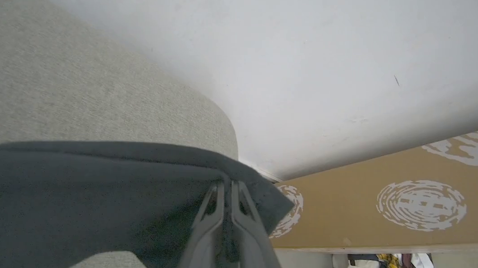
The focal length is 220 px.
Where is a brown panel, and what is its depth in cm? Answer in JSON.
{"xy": [346, 213], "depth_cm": 63.1}
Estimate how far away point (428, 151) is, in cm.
51.1
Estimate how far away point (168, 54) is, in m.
0.396
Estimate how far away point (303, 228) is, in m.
0.726
